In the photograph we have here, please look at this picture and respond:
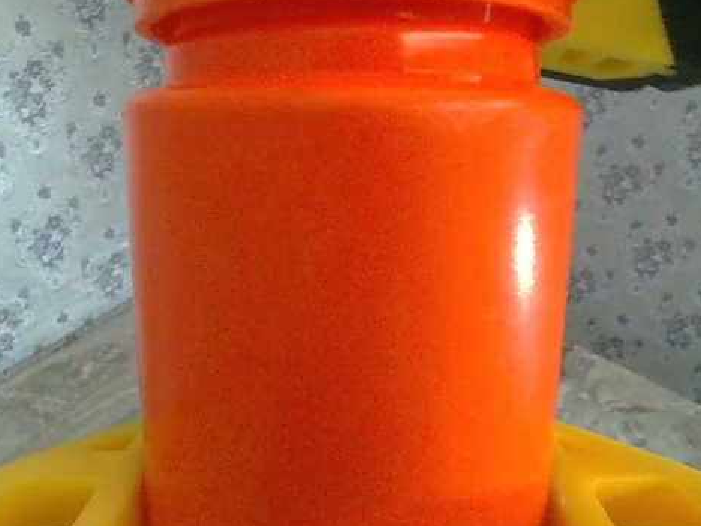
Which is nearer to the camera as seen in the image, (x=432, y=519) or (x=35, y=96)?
(x=432, y=519)

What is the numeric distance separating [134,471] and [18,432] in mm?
451

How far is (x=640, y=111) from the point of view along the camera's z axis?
57.0cm

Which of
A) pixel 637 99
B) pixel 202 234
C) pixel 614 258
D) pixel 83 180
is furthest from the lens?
pixel 614 258

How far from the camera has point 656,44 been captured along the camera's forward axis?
143 mm

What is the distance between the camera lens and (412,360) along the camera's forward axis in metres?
0.053

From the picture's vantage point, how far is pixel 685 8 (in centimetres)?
14.5

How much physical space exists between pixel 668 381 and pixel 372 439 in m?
0.718

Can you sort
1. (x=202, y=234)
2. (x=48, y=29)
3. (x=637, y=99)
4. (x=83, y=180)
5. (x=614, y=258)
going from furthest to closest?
(x=614, y=258), (x=637, y=99), (x=83, y=180), (x=48, y=29), (x=202, y=234)

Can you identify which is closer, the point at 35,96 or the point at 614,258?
the point at 35,96

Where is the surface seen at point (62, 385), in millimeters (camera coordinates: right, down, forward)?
(-241, 103, 488)

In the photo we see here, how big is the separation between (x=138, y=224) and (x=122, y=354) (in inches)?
20.11

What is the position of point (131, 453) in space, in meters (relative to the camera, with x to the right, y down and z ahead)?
(-0.028, 0.024, 0.075)

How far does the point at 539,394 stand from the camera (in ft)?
0.203

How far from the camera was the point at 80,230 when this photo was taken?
50.8 centimetres

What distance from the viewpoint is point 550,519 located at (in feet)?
0.220

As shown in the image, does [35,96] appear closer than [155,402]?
No

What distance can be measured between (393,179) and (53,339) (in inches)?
22.09

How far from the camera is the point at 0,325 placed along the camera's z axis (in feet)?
1.560

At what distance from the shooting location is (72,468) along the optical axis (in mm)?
71

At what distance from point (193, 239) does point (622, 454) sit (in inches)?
2.30

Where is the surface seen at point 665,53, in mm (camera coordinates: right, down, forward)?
(78, -52, 144)

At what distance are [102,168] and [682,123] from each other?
536 mm
